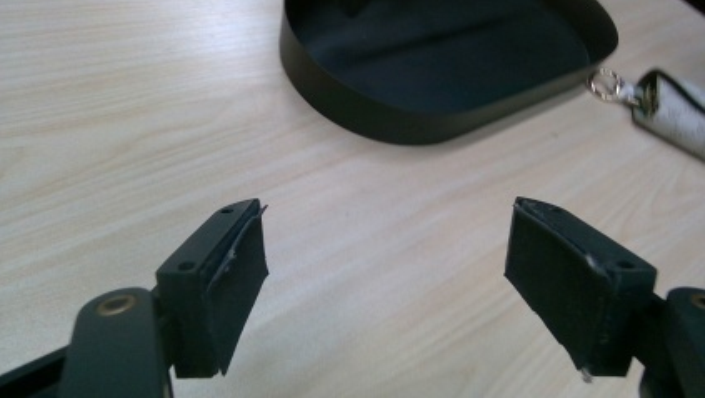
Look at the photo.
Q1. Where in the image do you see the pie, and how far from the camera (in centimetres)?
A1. not found

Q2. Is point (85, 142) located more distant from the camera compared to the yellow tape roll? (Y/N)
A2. not visible

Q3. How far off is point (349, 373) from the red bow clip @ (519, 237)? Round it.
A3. not in frame

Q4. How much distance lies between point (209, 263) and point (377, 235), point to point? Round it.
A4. around 12 centimeters

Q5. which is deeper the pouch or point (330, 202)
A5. the pouch

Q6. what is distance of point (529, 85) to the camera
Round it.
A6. around 28 centimeters

